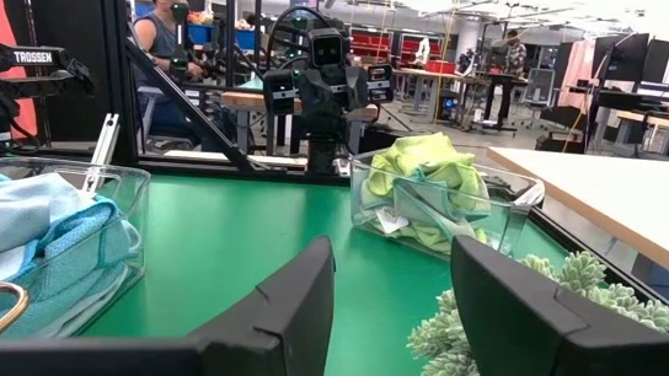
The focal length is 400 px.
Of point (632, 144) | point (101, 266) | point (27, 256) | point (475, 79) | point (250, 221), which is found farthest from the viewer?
point (475, 79)

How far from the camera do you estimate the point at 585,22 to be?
14.279ft

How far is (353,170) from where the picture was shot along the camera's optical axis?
575mm

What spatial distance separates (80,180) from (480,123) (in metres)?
4.541

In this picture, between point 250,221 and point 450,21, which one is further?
point 450,21

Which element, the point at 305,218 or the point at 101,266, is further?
the point at 305,218

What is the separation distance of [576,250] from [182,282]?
524 millimetres

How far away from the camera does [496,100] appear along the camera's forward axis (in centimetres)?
461.8

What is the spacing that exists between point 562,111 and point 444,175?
3.685 meters

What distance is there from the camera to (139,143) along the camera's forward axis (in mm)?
772

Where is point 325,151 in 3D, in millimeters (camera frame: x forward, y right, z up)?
(757, -16, 68)

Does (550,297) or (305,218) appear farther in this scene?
(305,218)

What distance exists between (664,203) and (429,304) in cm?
66.3

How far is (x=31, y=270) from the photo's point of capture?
0.278 m

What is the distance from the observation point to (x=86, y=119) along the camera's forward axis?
9.758 feet

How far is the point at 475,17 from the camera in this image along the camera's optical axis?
4710mm

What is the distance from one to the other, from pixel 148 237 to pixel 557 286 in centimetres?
51.6

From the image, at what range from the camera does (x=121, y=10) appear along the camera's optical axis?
0.667 meters

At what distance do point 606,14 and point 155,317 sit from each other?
5.372 m

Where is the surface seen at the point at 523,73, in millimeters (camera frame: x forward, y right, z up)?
(4556, 2201, 1338)

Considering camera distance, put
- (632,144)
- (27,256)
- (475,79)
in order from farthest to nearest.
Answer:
(475,79)
(632,144)
(27,256)

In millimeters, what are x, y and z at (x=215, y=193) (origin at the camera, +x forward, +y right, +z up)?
(677, -197, -10)

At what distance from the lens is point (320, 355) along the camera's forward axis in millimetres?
86
